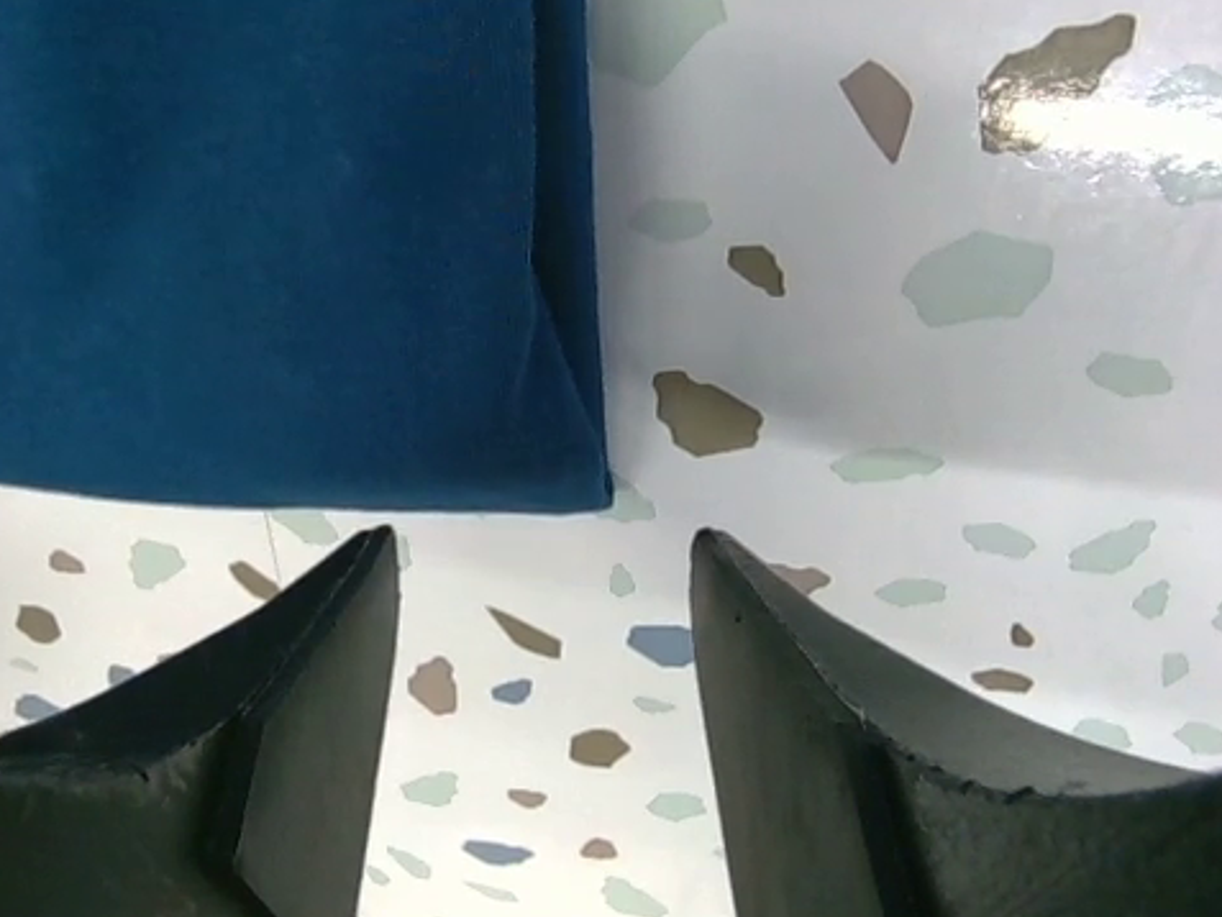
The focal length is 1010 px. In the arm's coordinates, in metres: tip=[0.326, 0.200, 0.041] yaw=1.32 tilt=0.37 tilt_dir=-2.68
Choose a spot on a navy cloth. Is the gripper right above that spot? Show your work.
Navy cloth: at (152, 149)
Spot straight below the gripper: (570, 481)
Offset right in the picture ~ -0.063 m
Offset up in the picture ~ 0.050 m
Picture right, in the arm's axes = (cos(yaw), sin(yaw)) = (cos(1.32), sin(1.32)) = (0.248, 0.969)
Picture up, in the arm's axes = (-sin(yaw), cos(yaw)) = (-0.969, 0.248)
Move = offset right * picture right + offset up * picture up = -0.063 * (0.248, 0.969) + 0.050 * (-0.969, 0.248) = (-0.064, -0.049) m
New position = tip + move = (0.326, 0.200) + (-0.064, -0.049) = (0.262, 0.151) m
Distance to move = sqrt((-0.064)**2 + (-0.049)**2) = 0.081 m
Lined up (within 0.02 m)? 0.081 >= 0.02, so no
